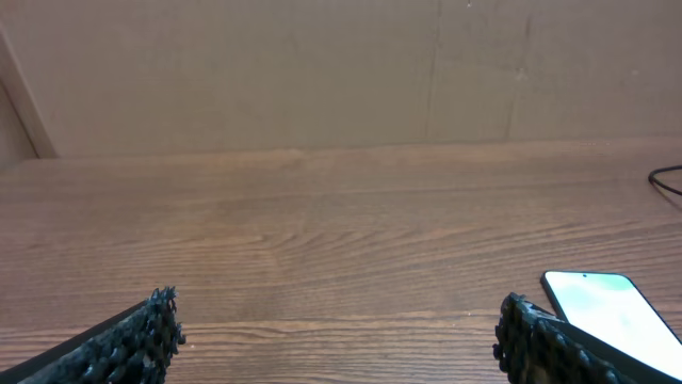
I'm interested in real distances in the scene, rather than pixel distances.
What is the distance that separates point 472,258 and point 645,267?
0.166m

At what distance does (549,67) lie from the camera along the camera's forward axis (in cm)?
56.4

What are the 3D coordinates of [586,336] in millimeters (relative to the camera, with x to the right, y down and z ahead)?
(50, 29, 70)

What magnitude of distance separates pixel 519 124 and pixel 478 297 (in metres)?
0.413

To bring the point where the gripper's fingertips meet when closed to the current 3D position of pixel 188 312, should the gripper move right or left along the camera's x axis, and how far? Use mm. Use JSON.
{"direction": "left", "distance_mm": 137}

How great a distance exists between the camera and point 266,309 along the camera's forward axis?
0.308 m

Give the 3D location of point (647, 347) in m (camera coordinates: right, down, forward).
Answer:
(0.227, 0.115, 0.256)

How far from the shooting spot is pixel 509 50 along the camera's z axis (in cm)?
55.0

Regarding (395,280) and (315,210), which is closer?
(395,280)

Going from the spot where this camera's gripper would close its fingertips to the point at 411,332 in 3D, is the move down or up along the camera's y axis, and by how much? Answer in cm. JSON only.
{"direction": "down", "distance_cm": 8.0}

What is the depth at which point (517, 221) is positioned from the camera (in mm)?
410

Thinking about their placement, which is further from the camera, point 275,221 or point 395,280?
point 275,221

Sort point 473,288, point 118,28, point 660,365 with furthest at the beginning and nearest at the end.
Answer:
point 118,28, point 473,288, point 660,365

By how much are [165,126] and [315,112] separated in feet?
0.852

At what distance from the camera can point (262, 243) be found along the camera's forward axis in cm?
38.9

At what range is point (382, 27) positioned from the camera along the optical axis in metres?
0.529

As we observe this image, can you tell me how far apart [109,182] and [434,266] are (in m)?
0.497

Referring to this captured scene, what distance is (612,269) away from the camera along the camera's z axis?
33.6cm

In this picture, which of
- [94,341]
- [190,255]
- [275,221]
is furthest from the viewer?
[275,221]

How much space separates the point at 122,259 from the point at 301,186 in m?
0.235

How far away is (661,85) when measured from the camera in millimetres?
583

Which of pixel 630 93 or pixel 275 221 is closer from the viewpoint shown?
pixel 275 221

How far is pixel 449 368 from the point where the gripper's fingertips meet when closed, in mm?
203

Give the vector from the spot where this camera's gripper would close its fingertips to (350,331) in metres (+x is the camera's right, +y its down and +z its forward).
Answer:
(0.008, 0.080, 0.191)

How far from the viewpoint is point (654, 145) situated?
1.917 ft

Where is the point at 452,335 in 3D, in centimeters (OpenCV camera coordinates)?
(8.9, 11.5, 27.9)

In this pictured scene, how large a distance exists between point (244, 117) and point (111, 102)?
0.722ft
